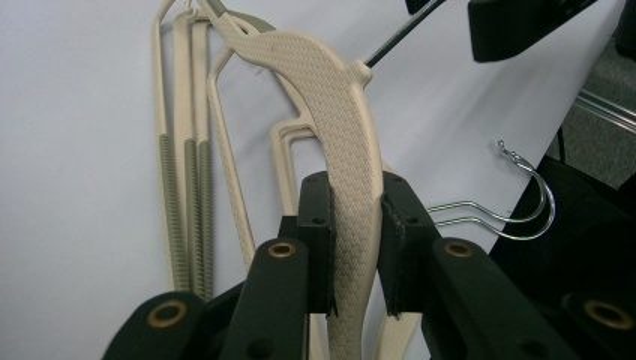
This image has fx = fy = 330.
Q: Which is the closer of the two, the surface at (476,222) or the surface at (57,26)? Reply in plain English.
A: Should be the surface at (476,222).
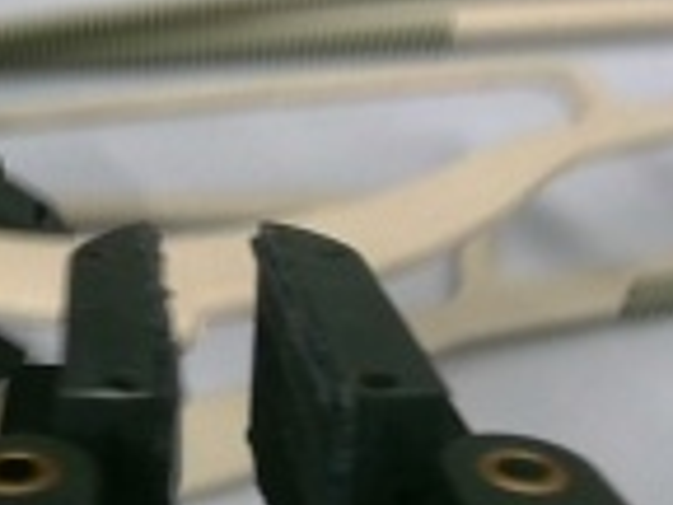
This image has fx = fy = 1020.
Q: Which is the closer of the two, the surface at (661,371) or the surface at (11,212)? Reply in plain English.
A: Should be the surface at (11,212).
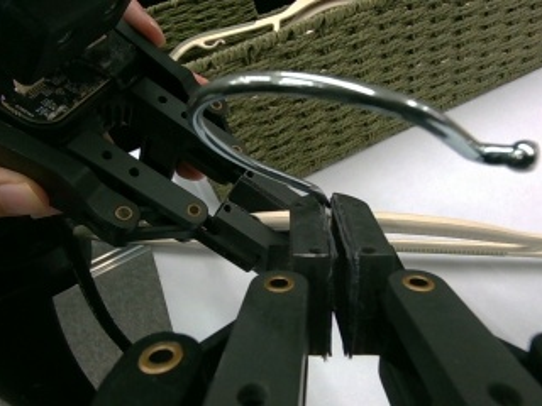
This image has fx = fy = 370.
Q: Which is the closer of the two, the surface at (176,110) or the surface at (429,87)? Reply in plain English.
A: Should be the surface at (176,110).
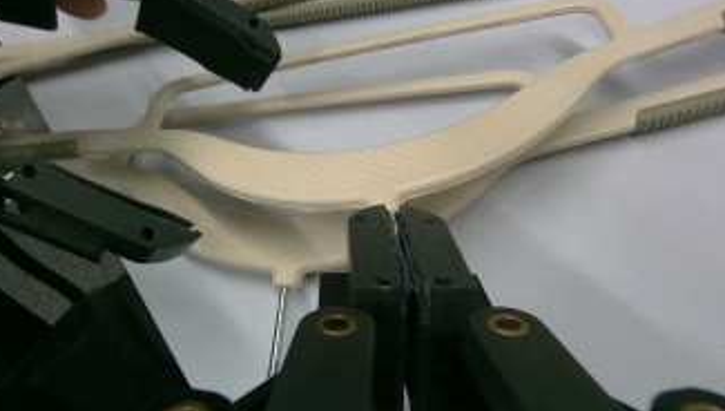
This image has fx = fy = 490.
Q: Which is the closer of the two, the surface at (177,65) or the surface at (427,251)? Reply in plain English.
A: Should be the surface at (427,251).
